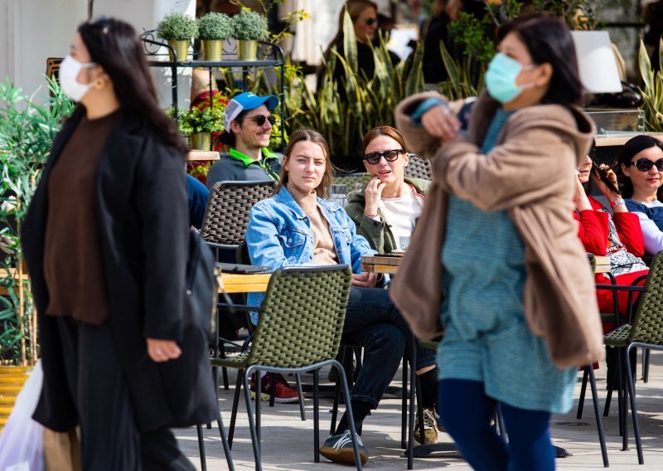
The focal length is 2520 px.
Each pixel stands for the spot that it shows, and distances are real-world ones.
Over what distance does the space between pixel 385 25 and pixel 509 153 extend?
62.9ft

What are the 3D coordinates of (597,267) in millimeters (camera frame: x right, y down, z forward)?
(1112, 134, 10531)

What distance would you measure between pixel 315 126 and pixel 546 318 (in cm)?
1252

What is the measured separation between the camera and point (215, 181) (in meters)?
13.5

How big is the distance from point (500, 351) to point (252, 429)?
282 cm

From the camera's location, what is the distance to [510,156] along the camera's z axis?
623cm

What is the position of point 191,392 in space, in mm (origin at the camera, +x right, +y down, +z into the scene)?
(-375, 421, 6750)

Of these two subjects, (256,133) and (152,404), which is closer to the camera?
(152,404)

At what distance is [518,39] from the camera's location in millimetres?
6496

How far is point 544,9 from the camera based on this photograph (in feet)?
67.6

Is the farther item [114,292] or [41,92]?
[41,92]

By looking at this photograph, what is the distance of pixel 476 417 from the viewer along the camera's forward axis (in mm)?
6602

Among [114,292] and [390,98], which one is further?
[390,98]

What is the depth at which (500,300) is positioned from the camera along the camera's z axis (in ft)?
21.2

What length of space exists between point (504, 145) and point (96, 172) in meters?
1.05

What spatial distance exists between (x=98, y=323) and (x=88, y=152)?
458 millimetres

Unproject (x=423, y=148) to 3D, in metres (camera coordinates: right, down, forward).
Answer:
(0.25, -0.24, 6.90)

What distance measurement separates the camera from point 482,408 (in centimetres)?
664

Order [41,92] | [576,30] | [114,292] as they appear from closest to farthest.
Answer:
[114,292] → [41,92] → [576,30]

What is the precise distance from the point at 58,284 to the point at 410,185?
555cm

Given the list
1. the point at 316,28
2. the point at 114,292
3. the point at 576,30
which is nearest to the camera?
the point at 114,292

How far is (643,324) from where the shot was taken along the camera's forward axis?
10375mm

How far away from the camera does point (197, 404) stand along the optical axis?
6789 mm
